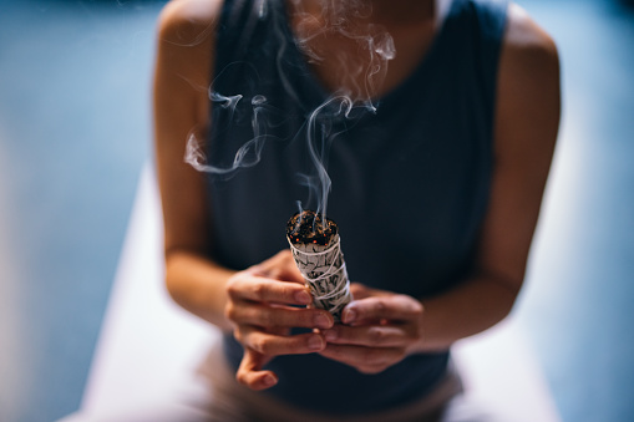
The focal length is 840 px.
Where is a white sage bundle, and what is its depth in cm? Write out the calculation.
Pixel: (320, 260)
Endpoints: (302, 212), (340, 320)
Size in the image = √((340 − 302)² + (320 − 212)²) = 114 px
Real size ≈ 8.2 cm
Depth = focal length × real size / size in the image = 840 × 8.2 / 114 = 60.4 cm
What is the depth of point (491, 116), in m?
0.734
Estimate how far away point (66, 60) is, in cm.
65.4
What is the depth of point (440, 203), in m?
0.750
